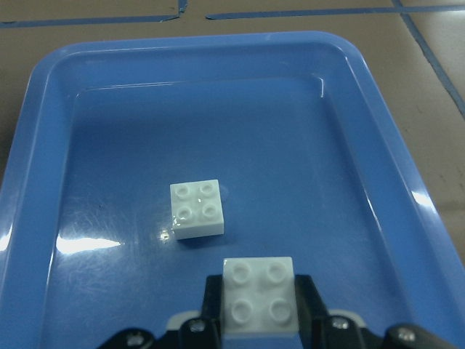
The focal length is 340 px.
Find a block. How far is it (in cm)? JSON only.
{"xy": [196, 200], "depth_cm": 21.8}
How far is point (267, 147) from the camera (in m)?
0.266
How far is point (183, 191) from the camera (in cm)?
22.0
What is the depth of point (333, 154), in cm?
26.4
